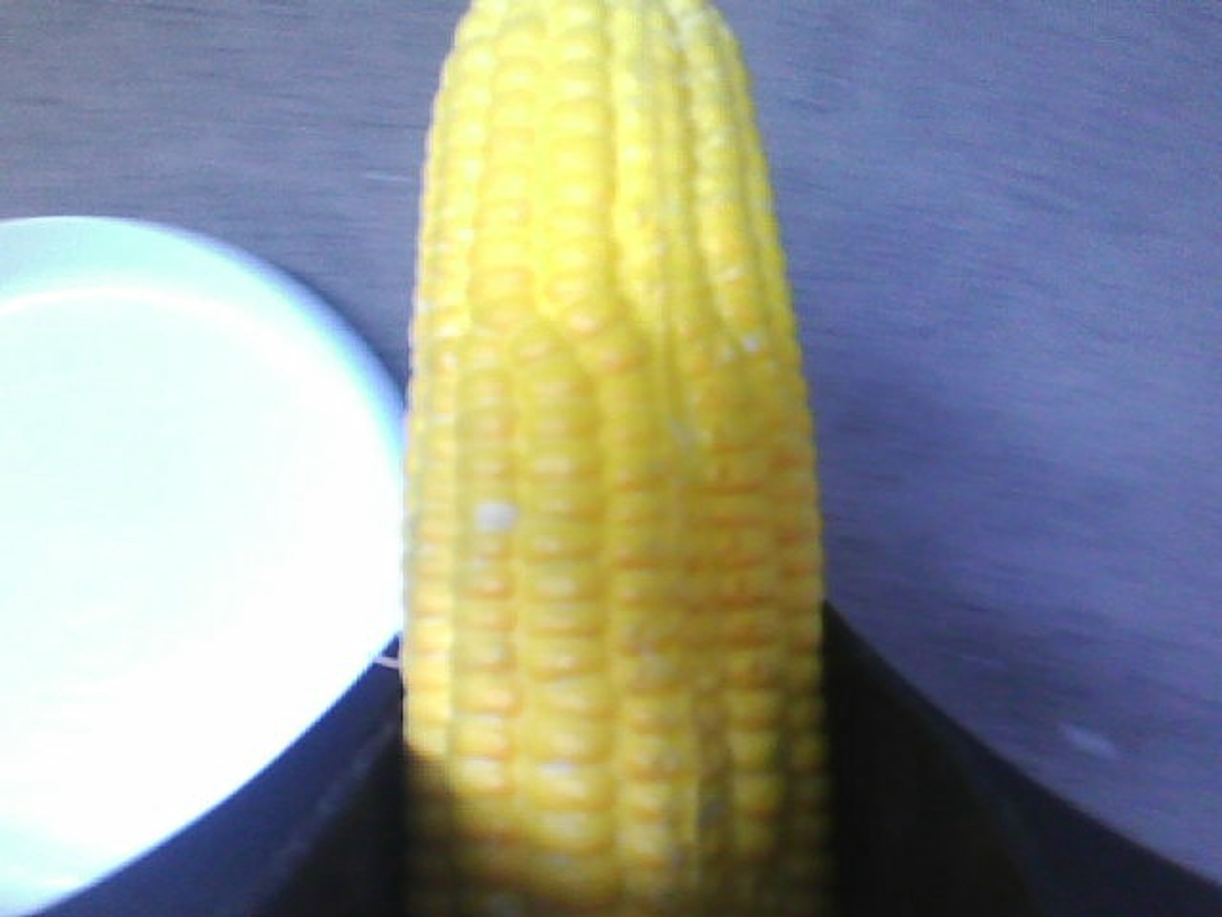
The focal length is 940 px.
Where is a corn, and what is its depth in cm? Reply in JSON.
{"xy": [617, 755], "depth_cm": 7.9}
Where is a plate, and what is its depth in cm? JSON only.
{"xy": [201, 440], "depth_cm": 25.3}
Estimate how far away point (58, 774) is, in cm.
23.3
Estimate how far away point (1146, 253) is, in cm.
27.4
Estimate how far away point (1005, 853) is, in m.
0.066
